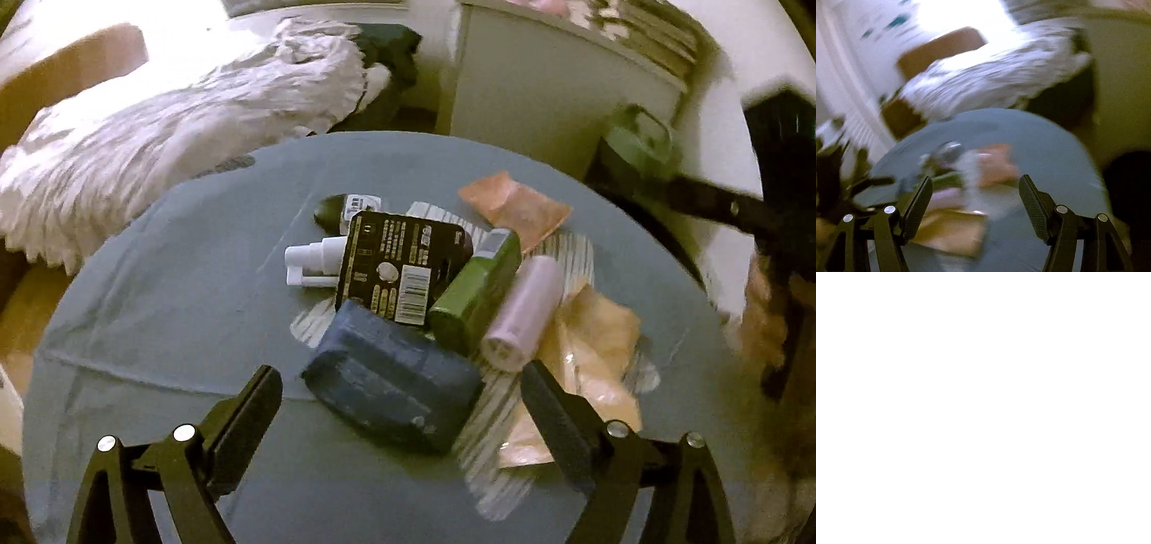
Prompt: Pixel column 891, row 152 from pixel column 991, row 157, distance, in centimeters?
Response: 34.4 cm

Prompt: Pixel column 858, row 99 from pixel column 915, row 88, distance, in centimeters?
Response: 72.6 cm

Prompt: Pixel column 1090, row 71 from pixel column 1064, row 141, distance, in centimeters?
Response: 105.3 cm

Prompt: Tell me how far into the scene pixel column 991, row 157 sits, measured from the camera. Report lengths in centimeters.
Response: 23.5 cm

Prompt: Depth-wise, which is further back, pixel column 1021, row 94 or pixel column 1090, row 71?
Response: pixel column 1090, row 71

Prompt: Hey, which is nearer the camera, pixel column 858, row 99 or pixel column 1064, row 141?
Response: pixel column 1064, row 141

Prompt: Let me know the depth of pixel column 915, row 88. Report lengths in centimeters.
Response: 171.1 cm

